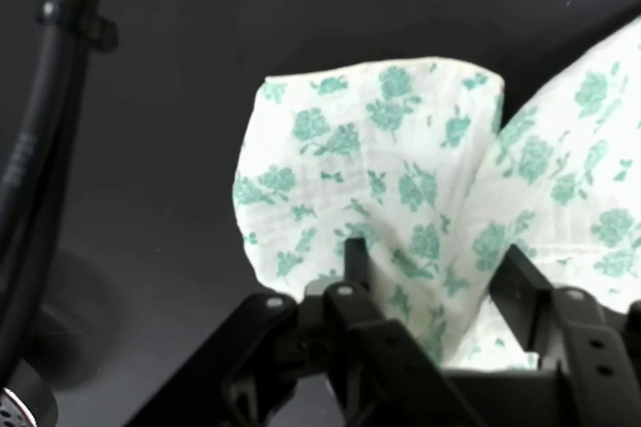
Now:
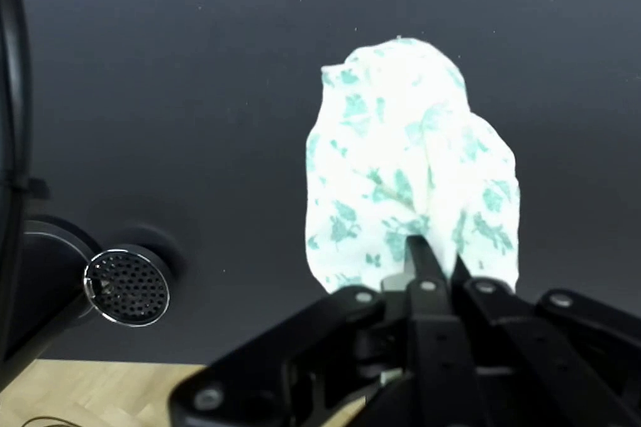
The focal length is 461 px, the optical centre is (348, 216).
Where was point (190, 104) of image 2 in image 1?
[204, 128]
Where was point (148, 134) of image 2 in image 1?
[85, 150]
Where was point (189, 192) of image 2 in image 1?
[140, 279]
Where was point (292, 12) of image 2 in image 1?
[529, 31]
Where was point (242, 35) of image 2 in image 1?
[387, 32]
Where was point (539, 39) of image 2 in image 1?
out of view
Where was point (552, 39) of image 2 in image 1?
out of view
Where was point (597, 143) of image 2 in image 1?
out of view
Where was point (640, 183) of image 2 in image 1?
out of view
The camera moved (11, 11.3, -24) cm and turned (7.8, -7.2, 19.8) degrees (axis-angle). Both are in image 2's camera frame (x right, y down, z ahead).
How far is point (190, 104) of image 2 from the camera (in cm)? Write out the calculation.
Match in image 1: (204, 128)
Lens distortion: small
With the camera's turn undone = (204, 128) rotated by (-7.8, 7.2, -19.8) degrees = (256, 234)
Shift in y = 234 - 104 = 130 px
Pixels from centre = 234 - 216 = 18 px
Depth = (focal length * move down - pixels from centre * move ahead) / shift = (461 * 11.3 - 18 * (-24)) / 130 = (5209.3 - (-432)) / 130 = 5641.3 / 130 = 43.4 cm
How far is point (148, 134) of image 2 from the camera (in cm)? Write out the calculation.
Match in image 1: (85, 150)
Lens distortion: small
With the camera's turn undone = (85, 150) rotated by (-7.8, 7.2, -19.8) degrees = (160, 292)
Shift in y = 292 - 134 = 158 px
Pixels from centre = 292 - 216 = 76 px
Depth = (focal length * move down - pixels from centre * move ahead) / shift = (461 * 11.3 - 76 * (-24)) / 158 = (5209.3 - (-1824)) / 158 = 7033.3 / 158 = 44.5 cm
